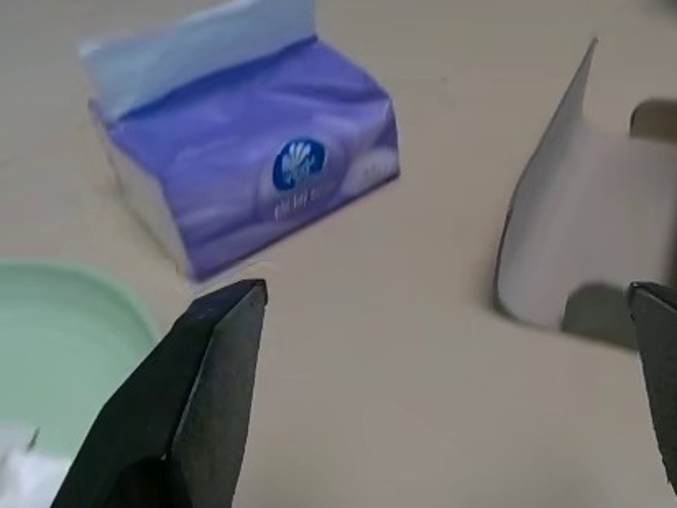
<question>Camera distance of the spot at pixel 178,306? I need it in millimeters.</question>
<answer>277 mm.</answer>
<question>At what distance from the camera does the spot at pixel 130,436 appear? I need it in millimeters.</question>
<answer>80 mm.</answer>
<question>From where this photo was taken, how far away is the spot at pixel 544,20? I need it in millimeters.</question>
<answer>457 mm.</answer>
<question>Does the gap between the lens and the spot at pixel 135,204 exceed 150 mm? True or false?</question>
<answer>True.</answer>
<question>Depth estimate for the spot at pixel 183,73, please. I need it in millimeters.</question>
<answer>275 mm.</answer>
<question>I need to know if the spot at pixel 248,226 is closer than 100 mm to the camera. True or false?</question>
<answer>False.</answer>
